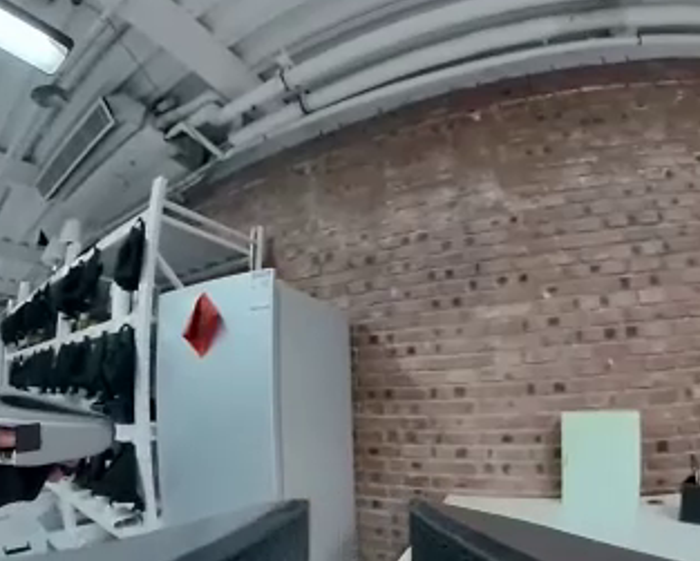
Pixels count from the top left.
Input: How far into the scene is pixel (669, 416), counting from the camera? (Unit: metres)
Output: 0.815 metres
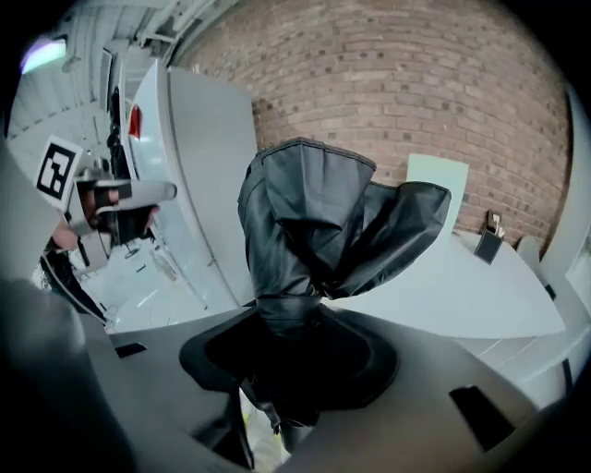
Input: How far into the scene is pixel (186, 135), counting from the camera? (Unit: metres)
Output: 0.372 metres
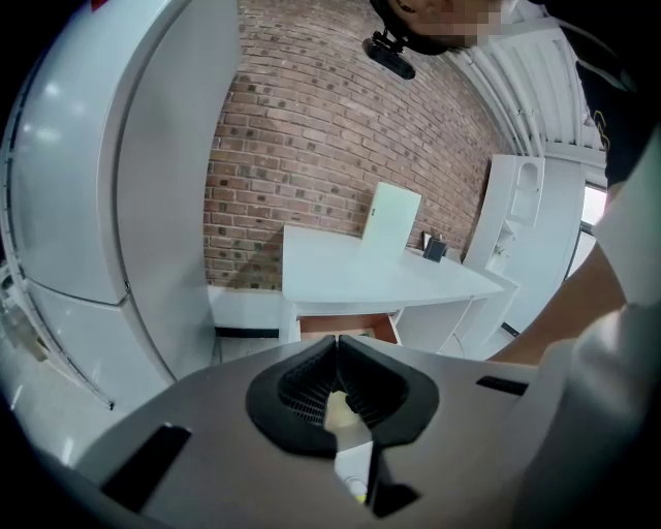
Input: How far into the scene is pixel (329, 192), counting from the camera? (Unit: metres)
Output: 0.761 metres
